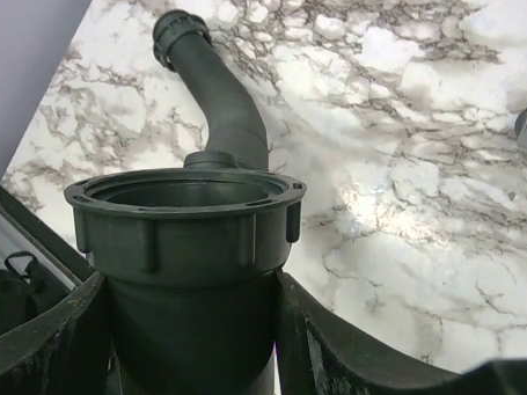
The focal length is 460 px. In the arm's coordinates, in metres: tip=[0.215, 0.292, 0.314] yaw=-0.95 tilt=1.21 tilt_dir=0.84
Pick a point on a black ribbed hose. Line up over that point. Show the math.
Black ribbed hose: pixel (183, 48)
Going straight down, the gripper lands at: (195, 283)
Offset right in the picture ≈ -0.158 m
Offset up in the picture ≈ 0.298 m
Picture right, in the arm's axes = (cos(yaw), sin(yaw)) = (cos(-0.95), sin(-0.95)) = (0.582, -0.813)
Picture up, in the arm's axes = (-sin(yaw), cos(yaw)) = (0.813, 0.582)
Move = offset right × picture right + offset up × picture up = -0.158 × (0.582, -0.813) + 0.298 × (0.813, 0.582) = (0.150, 0.302) m
Goal = tip + move = (0.215, 0.292) + (0.150, 0.302) = (0.365, 0.594) m
Length of the move = √(0.150² + 0.302²) = 0.337 m
Lined up already (within 0.02 m)? 0.337 ≥ 0.02, so no
